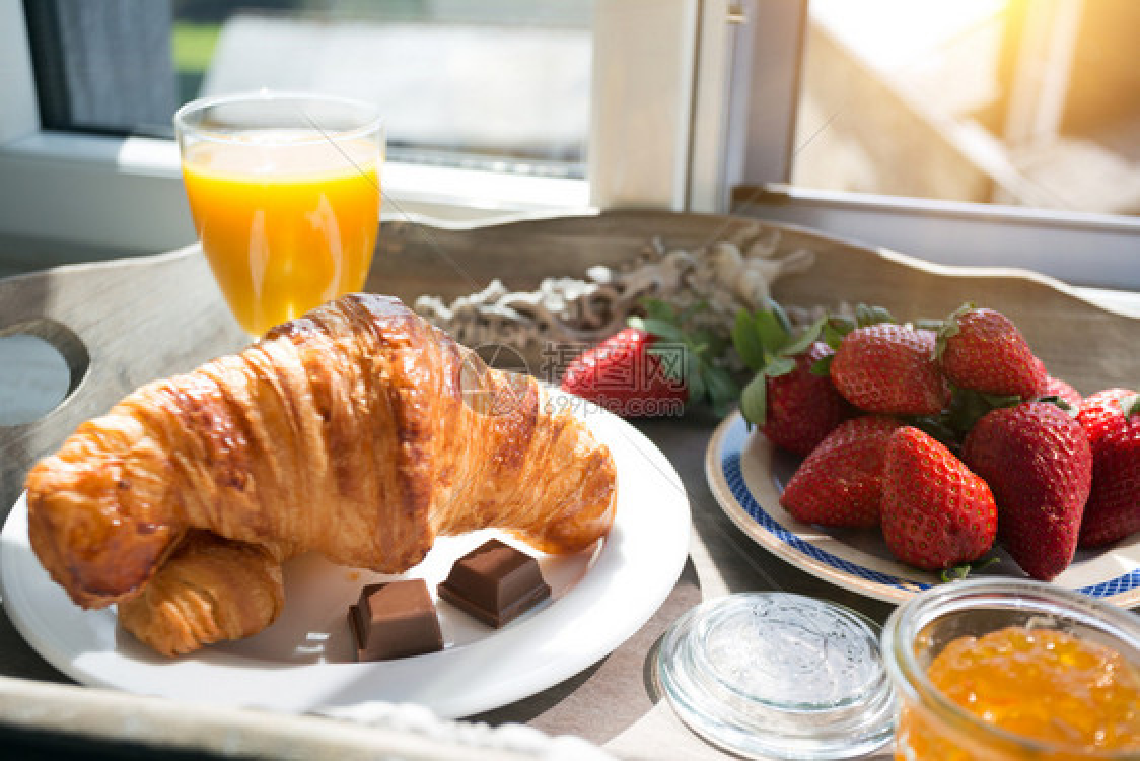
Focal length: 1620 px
Q1. What's the real length of the red strawberry seen at x=1035, y=481, longest dimension, in cm?
A1. 4.6 cm.

Q2. what is distance of the glass of orange juice seen at x=282, y=197 to the camera
Give it in cm.
A2. 51.2 cm.

Q3. I'm wondering whether the chocolate piece seen at x=495, y=583 is less wide than 1 cm. Return a boolean.
A3. False

Q4. Give me the longest visible dimension of the golden croissant seen at x=307, y=473. Give it in cm.
A4. 14.1 cm.

Q5. Is the glass of orange juice seen at x=282, y=197 small enough across to fit a 20 cm opening? Return a boolean.
A5. True

